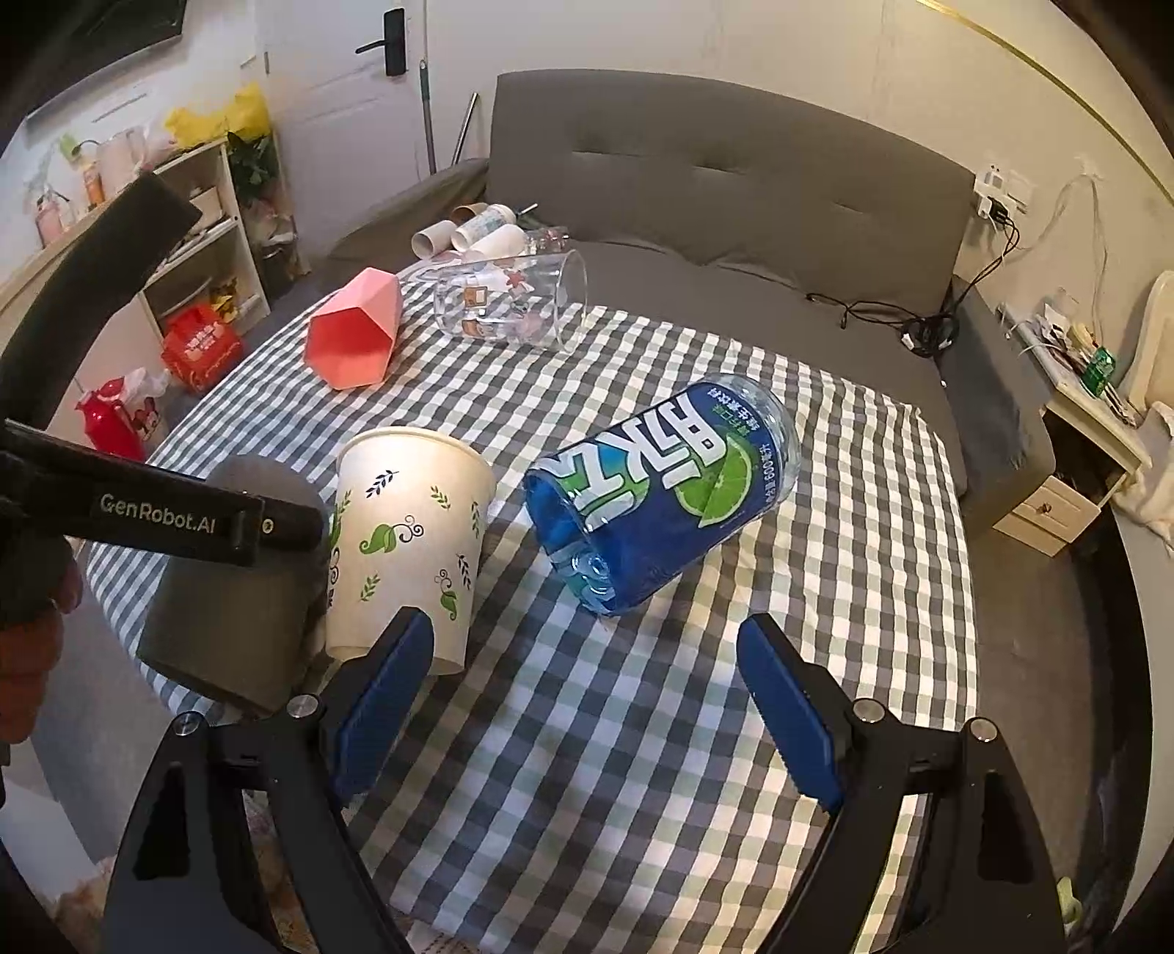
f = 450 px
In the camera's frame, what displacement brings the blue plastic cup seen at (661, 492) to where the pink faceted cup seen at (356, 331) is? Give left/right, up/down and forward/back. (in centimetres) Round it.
18 cm to the left, 11 cm up, 11 cm forward
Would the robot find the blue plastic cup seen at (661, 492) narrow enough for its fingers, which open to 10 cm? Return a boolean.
true
